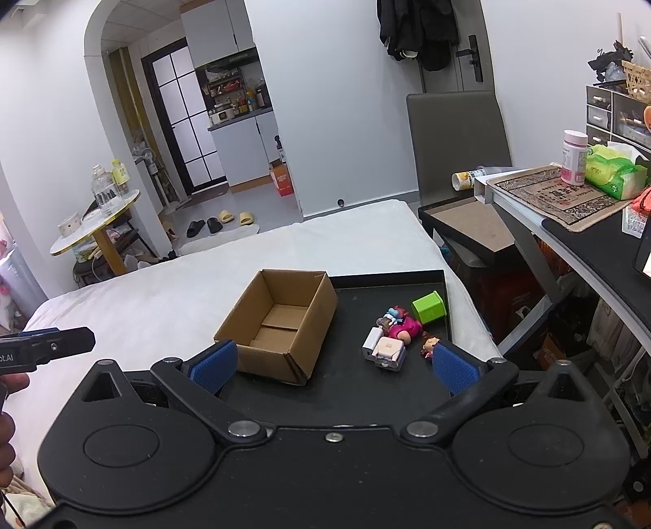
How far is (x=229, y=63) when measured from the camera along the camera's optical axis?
2422mm

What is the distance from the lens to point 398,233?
32.29 inches

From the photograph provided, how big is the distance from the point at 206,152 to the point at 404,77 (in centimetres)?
255.1

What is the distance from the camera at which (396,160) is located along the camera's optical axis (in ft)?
6.058

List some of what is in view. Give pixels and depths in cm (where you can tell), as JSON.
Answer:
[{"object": "black tray", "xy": [354, 386], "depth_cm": 47.6}, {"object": "green cube", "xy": [427, 307], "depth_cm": 51.1}, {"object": "white charger block", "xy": [372, 342], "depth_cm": 49.8}, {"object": "desk", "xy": [597, 248]}, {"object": "empty open cardboard box", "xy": [281, 321], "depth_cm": 62.0}, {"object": "tiny doll", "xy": [427, 346]}]

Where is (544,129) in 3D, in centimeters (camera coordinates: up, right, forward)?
(44.8, 67.8, 73.0)

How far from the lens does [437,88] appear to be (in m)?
1.410

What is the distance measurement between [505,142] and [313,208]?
1.348 m

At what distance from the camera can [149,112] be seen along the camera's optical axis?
276.3cm

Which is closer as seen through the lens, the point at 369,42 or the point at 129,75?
the point at 369,42

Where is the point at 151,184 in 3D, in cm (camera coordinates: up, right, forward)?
(95.2, -206.1, 290.2)

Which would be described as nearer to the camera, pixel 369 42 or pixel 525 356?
pixel 525 356

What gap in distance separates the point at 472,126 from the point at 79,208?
2.501m

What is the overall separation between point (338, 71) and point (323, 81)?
0.367 feet

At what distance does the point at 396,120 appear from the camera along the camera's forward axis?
1.689m

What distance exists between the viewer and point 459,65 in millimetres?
1079

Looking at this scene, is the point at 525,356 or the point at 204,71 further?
the point at 204,71

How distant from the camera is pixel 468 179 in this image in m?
0.931
